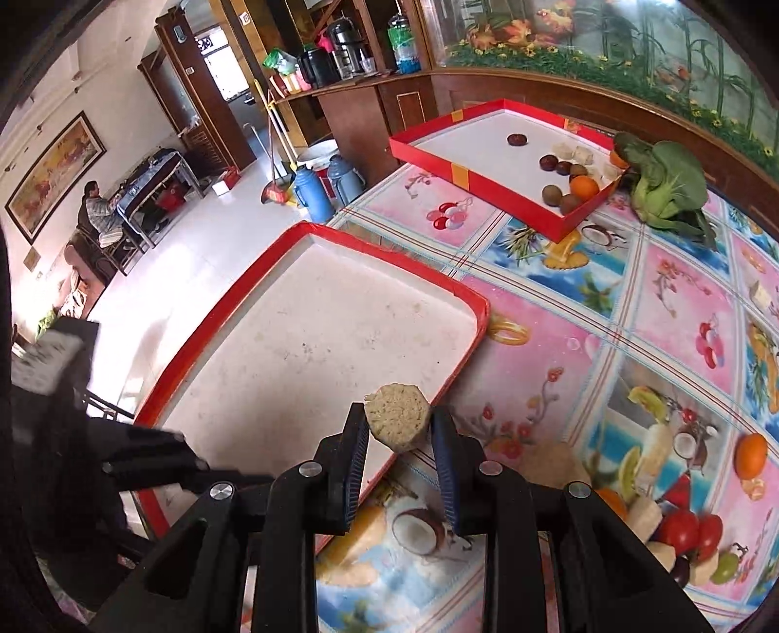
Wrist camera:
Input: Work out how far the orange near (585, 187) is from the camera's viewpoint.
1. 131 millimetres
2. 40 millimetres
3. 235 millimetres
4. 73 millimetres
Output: 3
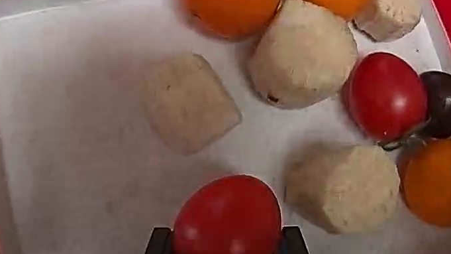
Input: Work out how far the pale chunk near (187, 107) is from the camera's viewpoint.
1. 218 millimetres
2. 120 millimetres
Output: 2
